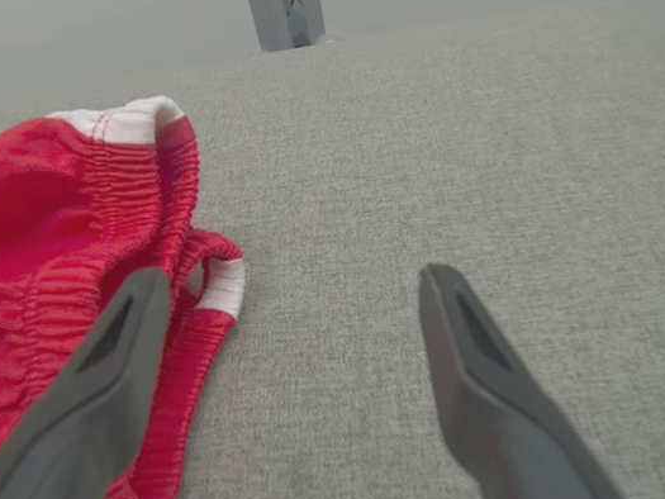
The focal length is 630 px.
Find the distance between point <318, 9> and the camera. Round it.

0.61 meters.

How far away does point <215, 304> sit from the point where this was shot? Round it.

0.18 meters.

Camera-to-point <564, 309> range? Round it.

0.17 meters.

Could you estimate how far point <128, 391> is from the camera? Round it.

0.08 meters.

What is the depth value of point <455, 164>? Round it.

0.23 meters.

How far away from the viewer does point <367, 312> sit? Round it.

0.18 meters.

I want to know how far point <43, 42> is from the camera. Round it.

0.61 meters.

